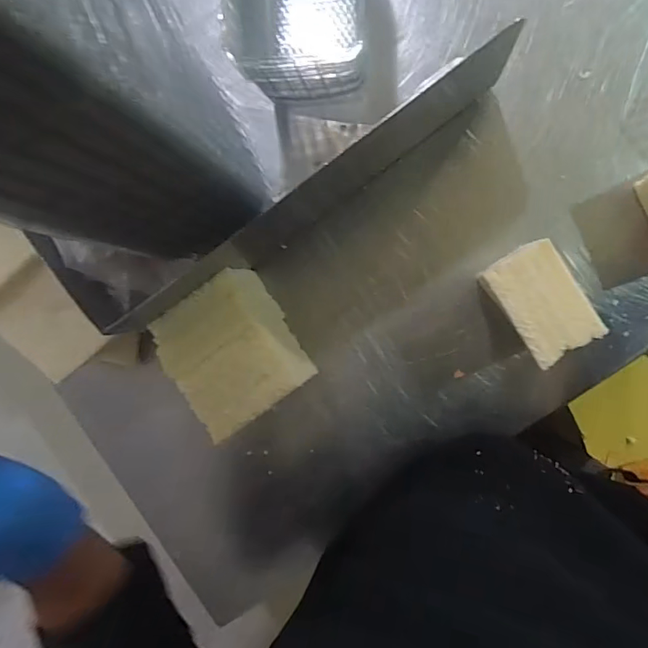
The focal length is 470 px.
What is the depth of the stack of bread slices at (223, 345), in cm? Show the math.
Edge pixels: (191, 294), (272, 408)
Physical size ≈ 14.2 cm
Apparent size = √((272 − 191)² + (408 − 294)²) = 140 px
Depth = focal length × physical size ÷ apparent size = 470 × 14.2 ÷ 140 = 47.7 cm
